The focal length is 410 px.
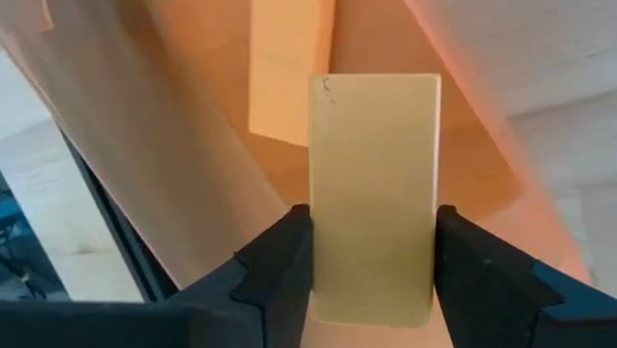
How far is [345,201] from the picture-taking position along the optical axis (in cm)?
9.3

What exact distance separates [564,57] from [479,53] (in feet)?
0.09

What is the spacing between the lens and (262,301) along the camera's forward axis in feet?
0.21

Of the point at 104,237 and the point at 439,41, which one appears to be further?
the point at 104,237

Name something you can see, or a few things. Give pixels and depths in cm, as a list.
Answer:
- orange block (373, 196): 9.2 cm

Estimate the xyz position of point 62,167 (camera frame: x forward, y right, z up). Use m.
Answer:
(0.289, -0.168, 0.005)

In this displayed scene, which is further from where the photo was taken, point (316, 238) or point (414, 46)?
point (414, 46)

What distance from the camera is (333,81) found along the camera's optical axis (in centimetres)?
8.9

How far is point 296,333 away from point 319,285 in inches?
0.55

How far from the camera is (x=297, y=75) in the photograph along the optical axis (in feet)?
0.53

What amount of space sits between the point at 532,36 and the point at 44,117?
28.8 centimetres

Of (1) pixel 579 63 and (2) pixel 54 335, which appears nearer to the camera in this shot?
(2) pixel 54 335

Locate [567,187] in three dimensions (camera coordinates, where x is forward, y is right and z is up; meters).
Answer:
(0.151, 0.099, -0.005)

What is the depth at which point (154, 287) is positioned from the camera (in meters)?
0.28

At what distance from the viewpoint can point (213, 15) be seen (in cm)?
19.0

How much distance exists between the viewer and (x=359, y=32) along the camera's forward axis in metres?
0.16

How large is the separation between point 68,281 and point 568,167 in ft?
1.18

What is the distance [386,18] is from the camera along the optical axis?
15.7cm
